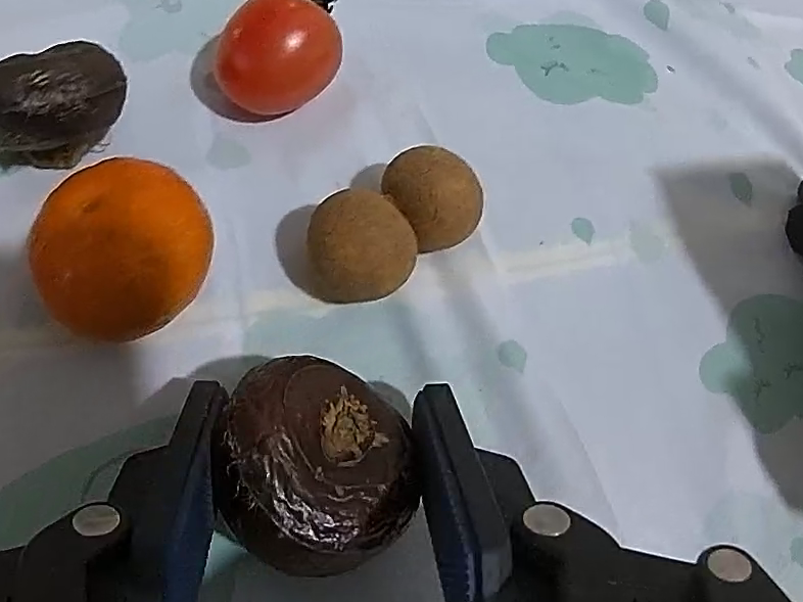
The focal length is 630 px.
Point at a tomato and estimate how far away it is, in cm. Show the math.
Position in the image: (278, 55)
Edges: (220, 37), (337, 69)
Span in the image = sqrt((337 - 220)^2 + (69 - 37)^2) = 121 px
Physical span: about 3.2 cm
Distance from the camera = focal length * physical span / span in the image = 630 * 3.2 / 121 = 16.7 cm
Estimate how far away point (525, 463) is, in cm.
12.9
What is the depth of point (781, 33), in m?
0.26
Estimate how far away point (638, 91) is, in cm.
20.2
